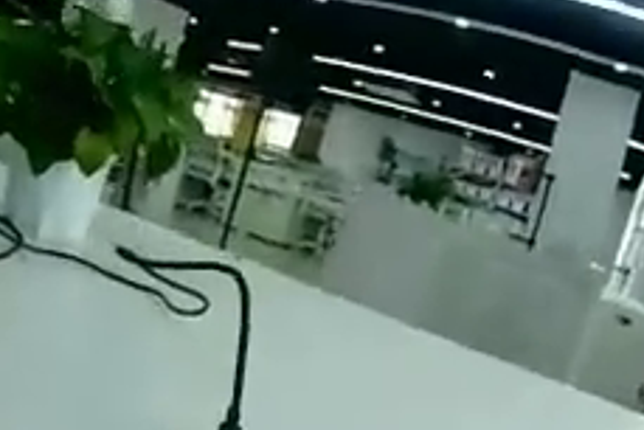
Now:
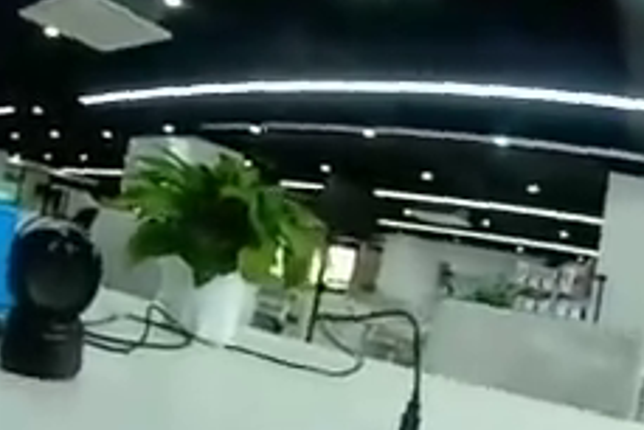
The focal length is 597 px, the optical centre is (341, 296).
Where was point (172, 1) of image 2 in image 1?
out of view
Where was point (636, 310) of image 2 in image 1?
[582, 220]
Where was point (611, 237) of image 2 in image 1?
[565, 136]
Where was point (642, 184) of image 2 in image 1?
[605, 87]
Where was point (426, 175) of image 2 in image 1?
[377, 47]
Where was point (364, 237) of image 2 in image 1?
[306, 103]
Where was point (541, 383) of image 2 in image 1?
[465, 317]
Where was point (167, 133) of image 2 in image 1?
out of view
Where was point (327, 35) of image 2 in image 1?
out of view
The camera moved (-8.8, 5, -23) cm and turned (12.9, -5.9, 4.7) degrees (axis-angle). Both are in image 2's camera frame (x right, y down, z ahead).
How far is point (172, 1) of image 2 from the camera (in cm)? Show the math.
Match in image 1: out of view, so can't triangulate
Estimated depth ≈ 376.9 cm
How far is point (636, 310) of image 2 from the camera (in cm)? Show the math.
Match in image 1: (582, 220)
Lens distortion: too large to triangulate
Estimated depth ≈ 487.9 cm
